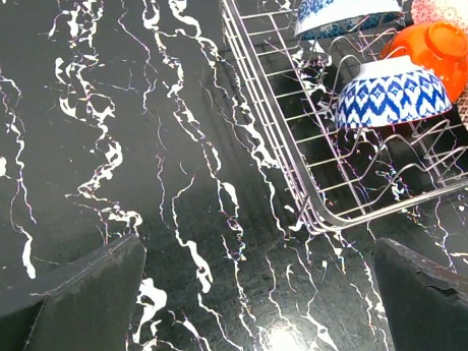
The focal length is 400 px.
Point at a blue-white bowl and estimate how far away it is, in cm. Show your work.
Location: (393, 92)
Opposite edges: (338, 101), (441, 82)
Size in the image = sqrt((441 - 338)^2 + (101 - 82)^2) = 105 px
Physical size ≈ 9.6 cm
Distance from the camera = focal length * physical size / size in the image = 400 * 9.6 / 105 = 36.6 cm
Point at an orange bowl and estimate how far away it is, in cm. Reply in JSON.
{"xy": [436, 46], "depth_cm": 43.8}
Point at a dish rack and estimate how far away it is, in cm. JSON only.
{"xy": [350, 178], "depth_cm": 45.2}
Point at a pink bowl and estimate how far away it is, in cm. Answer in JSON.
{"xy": [452, 0], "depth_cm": 50.1}
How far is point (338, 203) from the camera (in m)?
0.437
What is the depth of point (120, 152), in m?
0.410
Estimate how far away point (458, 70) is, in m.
0.449
